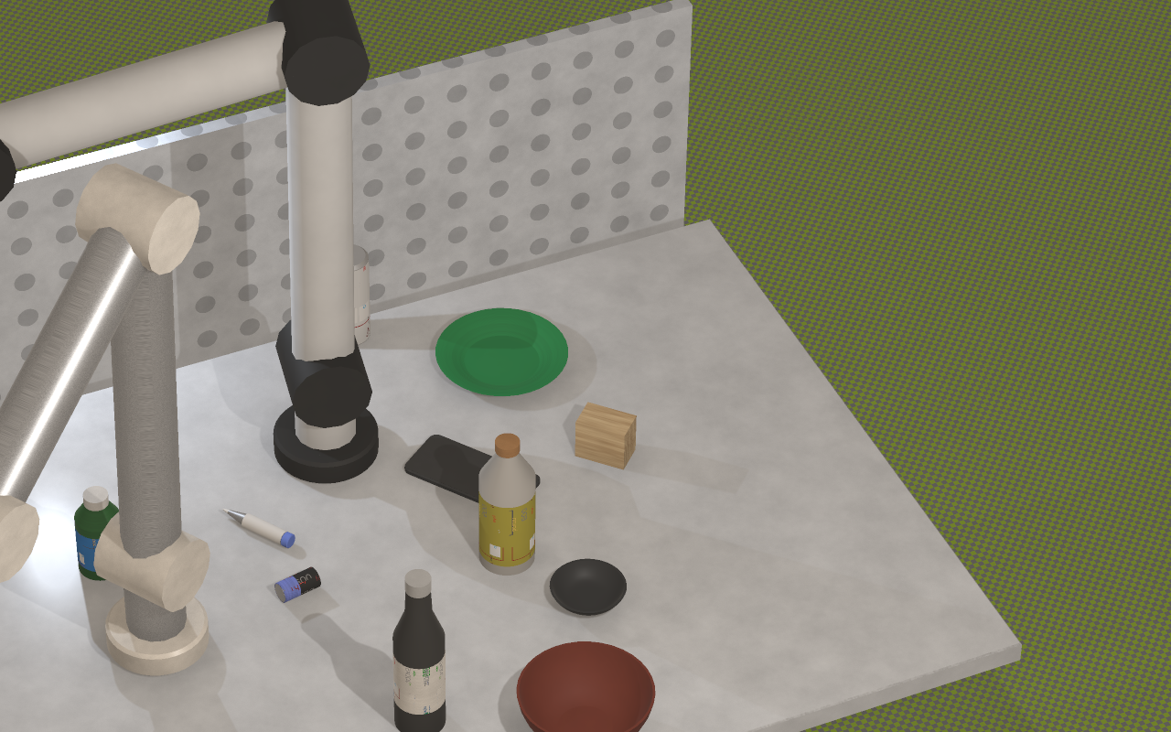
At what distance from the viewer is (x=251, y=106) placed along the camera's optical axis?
23.979 feet

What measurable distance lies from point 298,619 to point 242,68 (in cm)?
68.6

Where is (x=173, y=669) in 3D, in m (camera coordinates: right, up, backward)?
(-0.484, -0.356, -5.038)

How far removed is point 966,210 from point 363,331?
1.91 m

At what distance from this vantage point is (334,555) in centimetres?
519.9

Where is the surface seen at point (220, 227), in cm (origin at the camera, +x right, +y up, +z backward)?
(-46.4, 17.6, -546.3)

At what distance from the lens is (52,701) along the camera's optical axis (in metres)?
5.01

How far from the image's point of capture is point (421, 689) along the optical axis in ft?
16.14

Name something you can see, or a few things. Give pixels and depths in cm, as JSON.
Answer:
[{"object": "bottle", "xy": [419, 660], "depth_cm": 488.9}, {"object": "battery", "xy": [297, 585], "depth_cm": 512.8}]

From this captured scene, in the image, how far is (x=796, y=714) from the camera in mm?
5013

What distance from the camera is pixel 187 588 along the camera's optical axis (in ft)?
16.37

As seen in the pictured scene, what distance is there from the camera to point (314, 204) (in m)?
5.03

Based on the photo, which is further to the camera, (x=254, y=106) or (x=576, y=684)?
(x=254, y=106)

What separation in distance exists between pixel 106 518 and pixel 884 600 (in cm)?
93.6

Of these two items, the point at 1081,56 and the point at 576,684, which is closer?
the point at 576,684

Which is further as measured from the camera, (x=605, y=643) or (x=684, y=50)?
(x=684, y=50)

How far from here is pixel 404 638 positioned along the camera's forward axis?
16.013 ft

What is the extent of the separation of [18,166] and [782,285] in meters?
2.29
